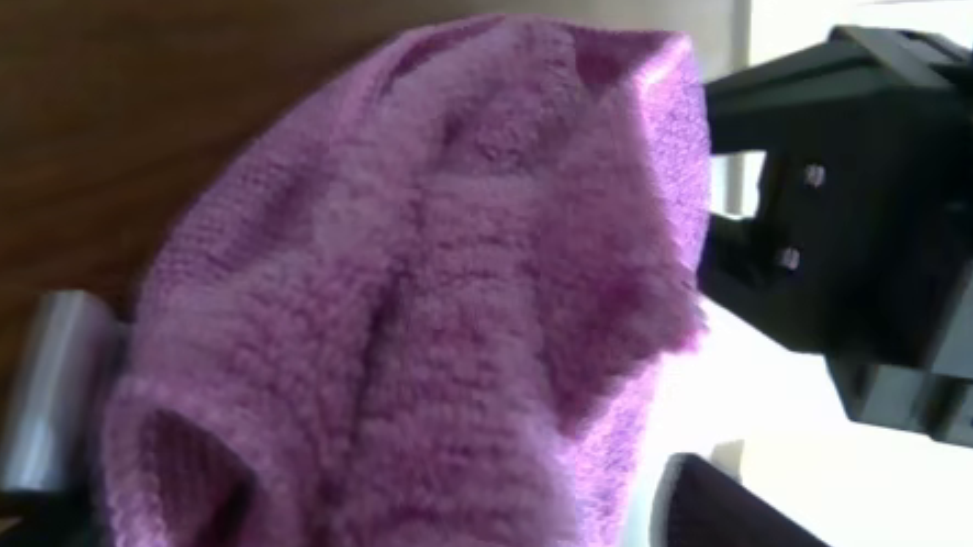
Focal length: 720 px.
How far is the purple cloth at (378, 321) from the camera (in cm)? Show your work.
Real size ≈ 6.3 cm
Edges: (139, 321), (699, 321)
Size in the image = 699 - 139 = 560 px
Distance = focal length * real size / size in the image = 720 * 6.3 / 560 = 8.1 cm
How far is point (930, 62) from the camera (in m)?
0.154
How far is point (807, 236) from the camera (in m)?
0.156
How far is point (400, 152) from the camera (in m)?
0.101
